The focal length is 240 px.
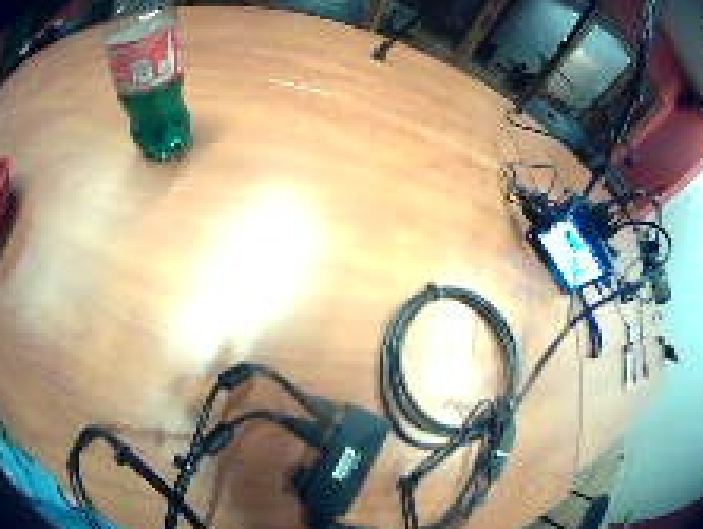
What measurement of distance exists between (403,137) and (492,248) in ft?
0.67

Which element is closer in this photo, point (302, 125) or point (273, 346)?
point (273, 346)

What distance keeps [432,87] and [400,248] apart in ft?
1.52

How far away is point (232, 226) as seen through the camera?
207 mm

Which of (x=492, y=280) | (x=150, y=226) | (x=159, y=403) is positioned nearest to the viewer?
(x=159, y=403)

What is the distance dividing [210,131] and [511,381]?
0.46 meters

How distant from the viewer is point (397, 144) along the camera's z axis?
31.6 cm

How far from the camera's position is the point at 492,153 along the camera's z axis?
397 mm

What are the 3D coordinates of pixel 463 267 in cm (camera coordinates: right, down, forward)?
(13.1, 0.4, 26.3)

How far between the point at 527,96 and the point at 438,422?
0.93 meters

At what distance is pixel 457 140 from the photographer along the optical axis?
1.220 ft

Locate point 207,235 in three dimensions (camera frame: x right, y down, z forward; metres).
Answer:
(-0.132, -0.025, 0.197)

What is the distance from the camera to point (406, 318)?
206mm

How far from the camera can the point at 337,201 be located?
0.25 m

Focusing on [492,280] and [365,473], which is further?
[492,280]

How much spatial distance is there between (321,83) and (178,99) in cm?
24.8

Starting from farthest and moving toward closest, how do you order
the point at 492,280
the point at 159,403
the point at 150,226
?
the point at 492,280, the point at 150,226, the point at 159,403

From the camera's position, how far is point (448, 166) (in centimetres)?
33.0

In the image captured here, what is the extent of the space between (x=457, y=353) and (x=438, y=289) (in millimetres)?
68

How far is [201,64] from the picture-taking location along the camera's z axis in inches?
11.70

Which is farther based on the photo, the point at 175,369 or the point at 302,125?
the point at 302,125

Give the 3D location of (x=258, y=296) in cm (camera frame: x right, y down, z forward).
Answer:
(-7.8, 2.7, 19.1)

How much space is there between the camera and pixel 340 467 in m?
0.14
